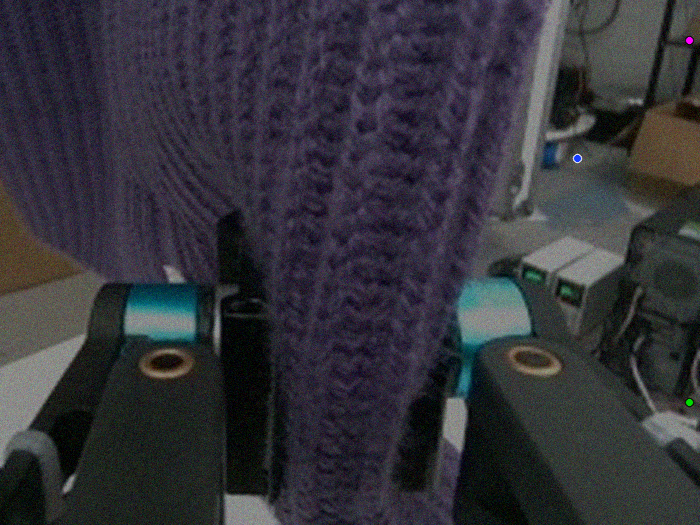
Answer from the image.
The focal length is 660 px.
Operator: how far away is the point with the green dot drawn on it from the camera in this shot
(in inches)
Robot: 58.9 inches
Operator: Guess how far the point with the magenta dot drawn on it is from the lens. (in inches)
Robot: 107.1 inches
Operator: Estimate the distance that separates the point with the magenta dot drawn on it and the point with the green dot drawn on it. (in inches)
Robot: 70.1 inches
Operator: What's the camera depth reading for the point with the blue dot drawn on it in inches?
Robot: 113.2 inches
